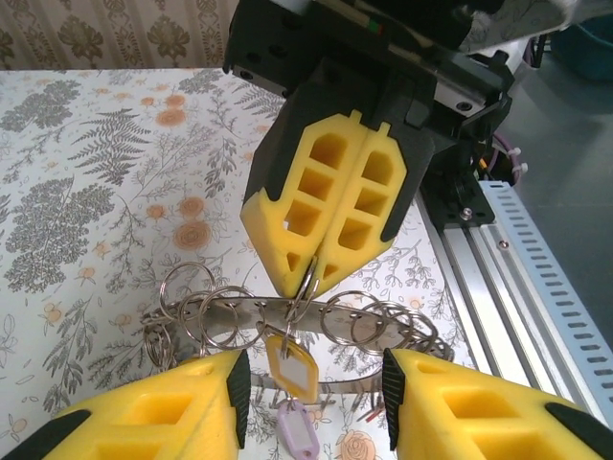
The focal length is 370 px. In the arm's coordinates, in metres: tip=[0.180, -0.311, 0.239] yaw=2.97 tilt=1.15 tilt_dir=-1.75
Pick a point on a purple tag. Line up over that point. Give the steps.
Purple tag: pixel (299, 426)
Spot straight below the gripper: (315, 405)
Offset right in the image ≈ -0.009 m
Offset up in the image ≈ 0.035 m (measured parallel to the ground, though from here the point appears below the landing spot)
Image right, in the arm's axes = (cos(yaw), sin(yaw)) = (cos(2.97), sin(2.97)) = (-0.985, 0.171)
Image up, in the arm's axes = (-sin(yaw), cos(yaw)) = (-0.171, -0.985)
Move = offset right × image right + offset up × image up = -0.009 × (-0.985, 0.171) + 0.035 × (-0.171, -0.985) = (0.003, -0.036) m
New position = tip + move = (0.180, -0.311) + (0.003, -0.036) = (0.183, -0.347) m
Length of the move = √(0.003² + (-0.036)²) = 0.036 m
Lined up already (within 0.02 m)? 0.036 ≥ 0.02, so no
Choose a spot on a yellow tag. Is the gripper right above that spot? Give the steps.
Yellow tag: pixel (292, 367)
Spot straight below the gripper: (315, 405)
Offset right in the image ≈ -0.007 m
Offset up in the image ≈ 0.011 m
Image right, in the arm's axes = (cos(yaw), sin(yaw)) = (cos(2.97), sin(2.97)) = (-0.985, 0.171)
Image up, in the arm's axes = (-sin(yaw), cos(yaw)) = (-0.171, -0.985)
Move = offset right × image right + offset up × image up = -0.007 × (-0.985, 0.171) + 0.011 × (-0.171, -0.985) = (0.005, -0.012) m
New position = tip + move = (0.180, -0.311) + (0.005, -0.012) = (0.185, -0.323) m
Length of the move = √(0.005² + (-0.012)²) = 0.013 m
Lined up (within 0.02 m)? 0.013 < 0.02, so yes
